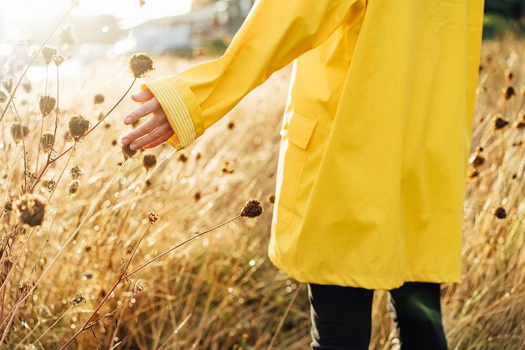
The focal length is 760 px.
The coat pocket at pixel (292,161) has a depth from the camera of 1.74 metres.
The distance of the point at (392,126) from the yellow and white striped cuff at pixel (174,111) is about 0.49 metres.
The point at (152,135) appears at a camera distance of 1.47 metres.
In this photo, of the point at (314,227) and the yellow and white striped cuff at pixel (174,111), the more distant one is the point at (314,227).
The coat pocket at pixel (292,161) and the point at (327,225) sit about 0.17 metres from each other.
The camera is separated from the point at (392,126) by 1.65 metres.
